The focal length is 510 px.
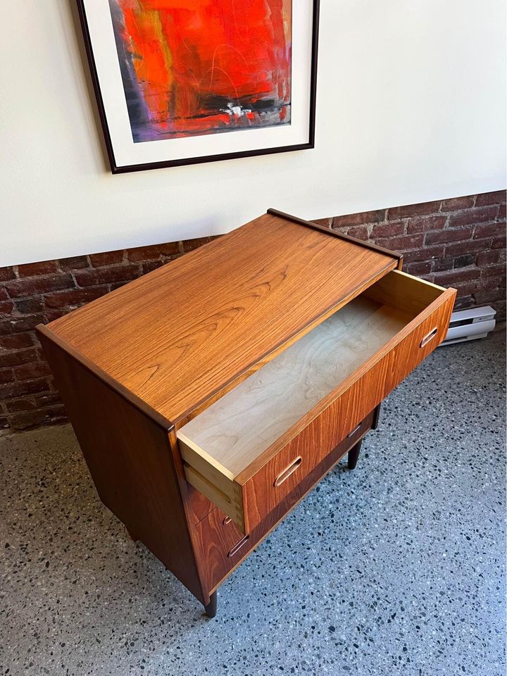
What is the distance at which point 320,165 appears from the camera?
5.11 ft

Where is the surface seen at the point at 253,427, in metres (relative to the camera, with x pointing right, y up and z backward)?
(0.00, -0.18, -1.03)

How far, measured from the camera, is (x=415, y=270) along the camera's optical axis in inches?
76.5

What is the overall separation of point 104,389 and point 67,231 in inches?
26.0

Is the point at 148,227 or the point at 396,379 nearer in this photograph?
the point at 396,379

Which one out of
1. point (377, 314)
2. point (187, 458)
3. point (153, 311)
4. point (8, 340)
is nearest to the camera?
point (187, 458)

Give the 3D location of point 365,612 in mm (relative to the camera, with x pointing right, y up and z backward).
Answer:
(291, -716, -1318)

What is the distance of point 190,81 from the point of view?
1.28 m

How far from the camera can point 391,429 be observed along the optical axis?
1777 millimetres

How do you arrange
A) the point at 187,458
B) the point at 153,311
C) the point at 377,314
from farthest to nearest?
the point at 377,314 > the point at 153,311 > the point at 187,458

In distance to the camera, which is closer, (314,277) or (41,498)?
(314,277)

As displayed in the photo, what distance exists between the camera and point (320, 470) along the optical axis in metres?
1.33

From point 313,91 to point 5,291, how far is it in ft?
3.42

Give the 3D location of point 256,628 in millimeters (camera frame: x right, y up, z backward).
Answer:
(8, -742, -1291)

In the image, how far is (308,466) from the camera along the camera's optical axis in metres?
0.96

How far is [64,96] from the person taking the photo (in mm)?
1220

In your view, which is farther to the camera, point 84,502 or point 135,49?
point 84,502

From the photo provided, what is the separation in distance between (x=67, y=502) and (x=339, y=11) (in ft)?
5.29

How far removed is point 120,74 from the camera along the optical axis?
121 cm

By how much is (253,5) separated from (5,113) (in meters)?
0.65

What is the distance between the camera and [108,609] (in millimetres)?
1330

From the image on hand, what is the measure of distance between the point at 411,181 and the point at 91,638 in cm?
166

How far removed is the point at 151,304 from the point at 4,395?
34.3 inches
